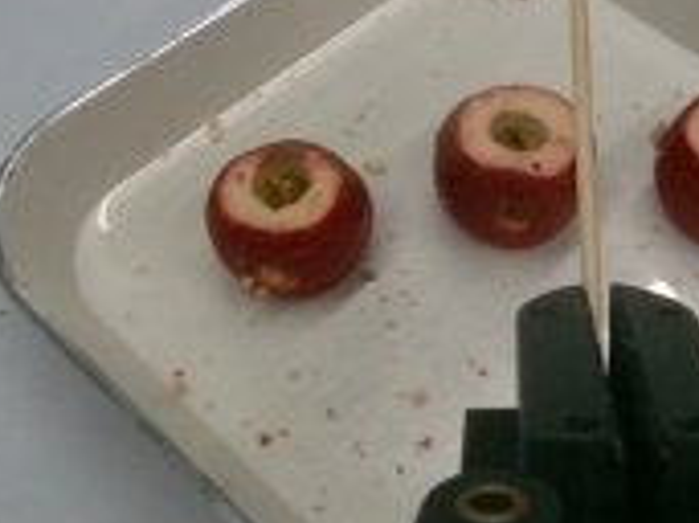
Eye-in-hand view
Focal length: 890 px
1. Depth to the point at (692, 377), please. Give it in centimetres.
7.6 cm
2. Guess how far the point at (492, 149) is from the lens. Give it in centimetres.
15.8 cm
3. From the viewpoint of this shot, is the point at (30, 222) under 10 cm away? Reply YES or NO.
NO
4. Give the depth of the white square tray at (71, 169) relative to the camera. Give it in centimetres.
18.2 cm
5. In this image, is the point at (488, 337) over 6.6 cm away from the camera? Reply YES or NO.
YES
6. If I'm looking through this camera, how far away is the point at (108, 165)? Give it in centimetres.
18.7 cm
